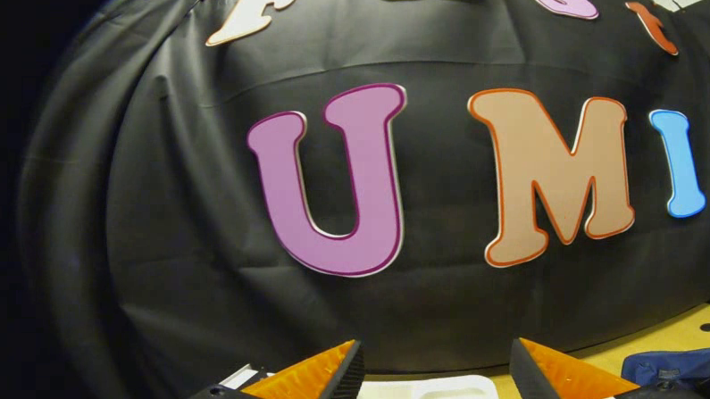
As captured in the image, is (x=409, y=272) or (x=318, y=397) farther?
(x=409, y=272)

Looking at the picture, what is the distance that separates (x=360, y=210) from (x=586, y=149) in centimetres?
38.6

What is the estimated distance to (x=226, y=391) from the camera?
74 mm

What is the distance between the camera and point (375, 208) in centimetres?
38.4

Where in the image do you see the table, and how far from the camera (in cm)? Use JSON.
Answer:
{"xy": [640, 341], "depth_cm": 32.4}

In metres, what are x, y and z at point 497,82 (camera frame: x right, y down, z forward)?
(0.220, -0.227, 0.395)

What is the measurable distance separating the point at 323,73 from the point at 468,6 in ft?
1.063

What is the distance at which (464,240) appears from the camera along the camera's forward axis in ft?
1.349

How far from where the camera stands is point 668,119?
29.9cm

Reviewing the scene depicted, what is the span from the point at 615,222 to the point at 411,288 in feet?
1.298

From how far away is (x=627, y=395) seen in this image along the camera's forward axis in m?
0.036

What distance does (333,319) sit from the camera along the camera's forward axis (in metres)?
0.488

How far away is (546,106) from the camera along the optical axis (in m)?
0.372

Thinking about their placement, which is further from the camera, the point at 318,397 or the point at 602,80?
the point at 602,80

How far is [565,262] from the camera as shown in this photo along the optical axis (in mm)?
372

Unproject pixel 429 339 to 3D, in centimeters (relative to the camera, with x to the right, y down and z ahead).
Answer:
(12.0, 28.7, 44.7)

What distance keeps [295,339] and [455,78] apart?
2.083ft

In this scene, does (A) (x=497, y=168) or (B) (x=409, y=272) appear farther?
(B) (x=409, y=272)

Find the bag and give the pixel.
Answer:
(690, 362)
